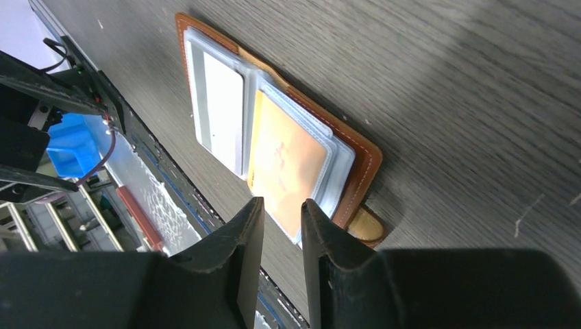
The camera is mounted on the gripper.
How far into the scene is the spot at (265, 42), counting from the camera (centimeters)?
15.2 centimeters, roughly.
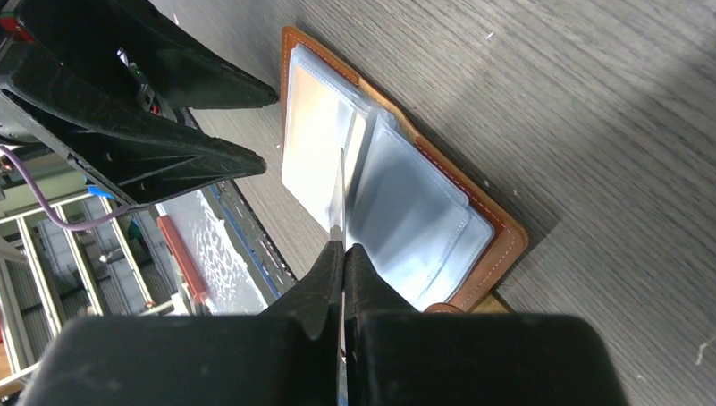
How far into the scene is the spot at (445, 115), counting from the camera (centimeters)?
14.9 centimeters, roughly.
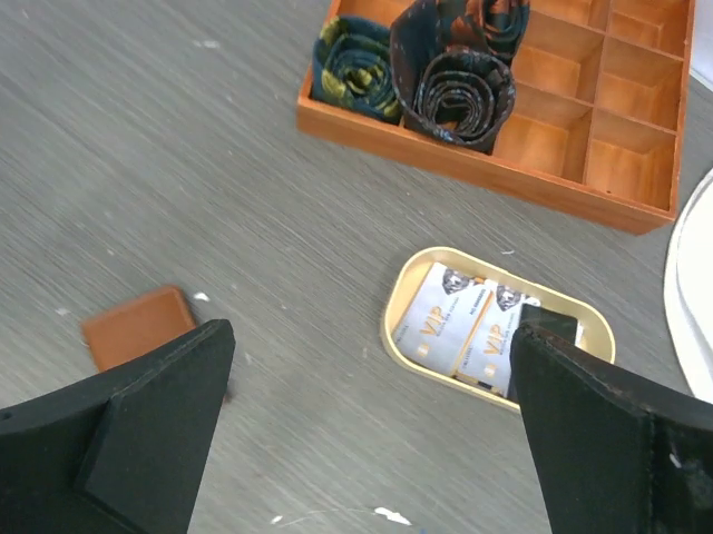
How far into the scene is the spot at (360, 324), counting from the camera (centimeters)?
40.9 centimeters, roughly.
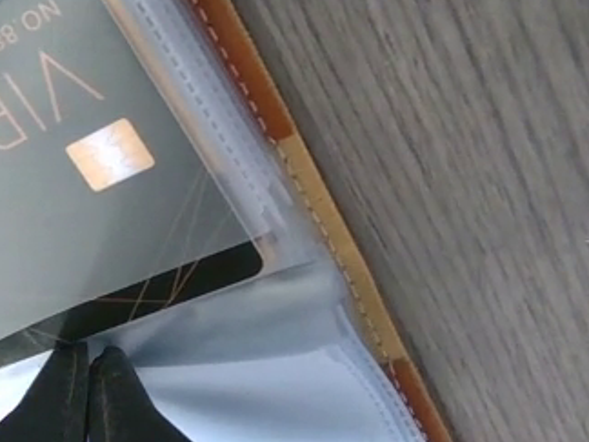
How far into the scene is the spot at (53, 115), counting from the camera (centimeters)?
10.9 centimeters, roughly.
